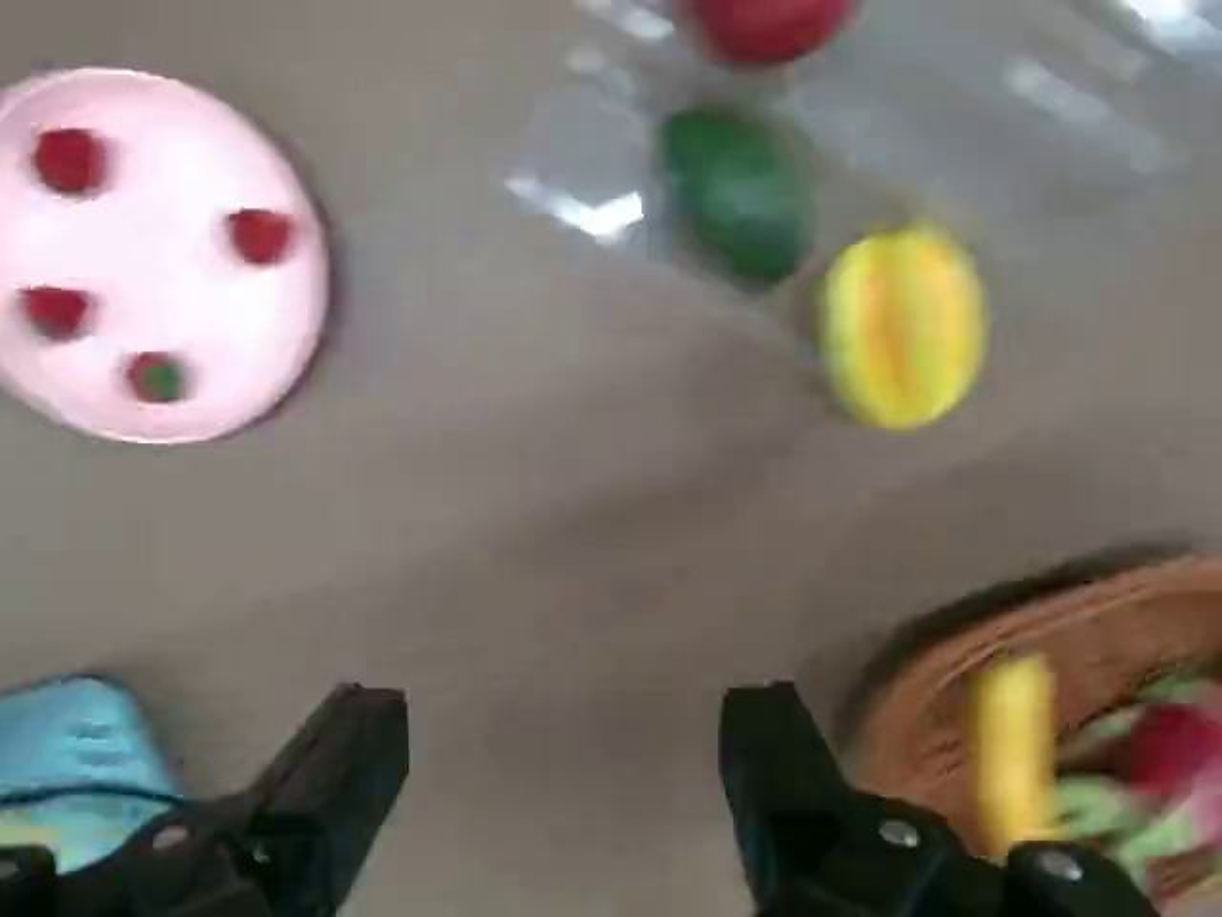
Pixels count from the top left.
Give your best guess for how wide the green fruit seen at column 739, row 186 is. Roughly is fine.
That'd be about 7 cm.
